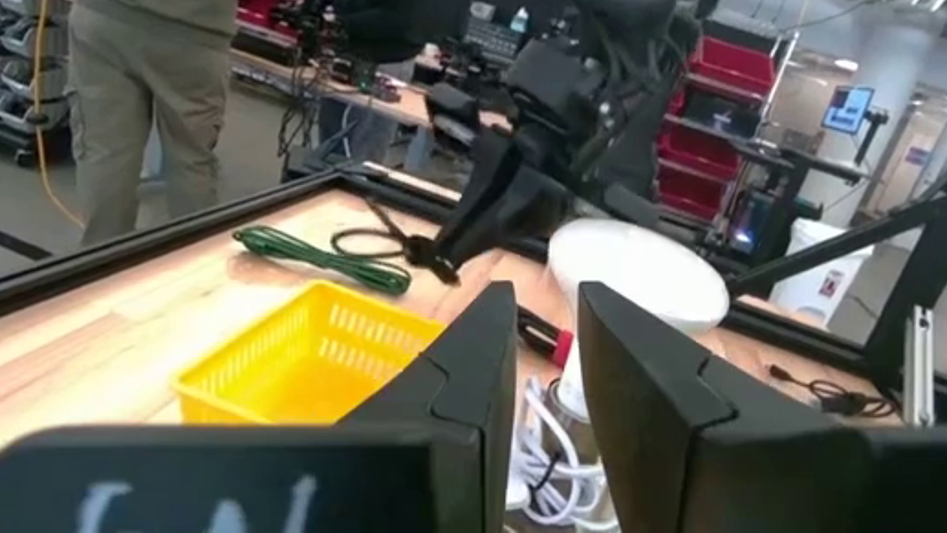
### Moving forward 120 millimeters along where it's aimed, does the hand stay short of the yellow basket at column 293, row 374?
Yes.

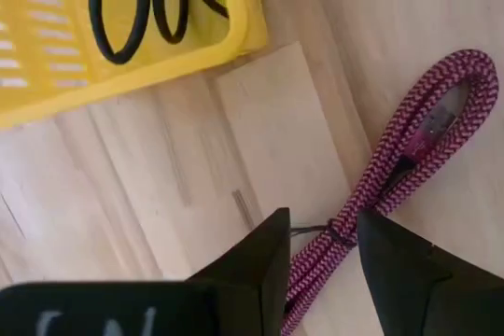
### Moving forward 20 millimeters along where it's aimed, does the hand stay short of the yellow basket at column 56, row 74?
Yes.

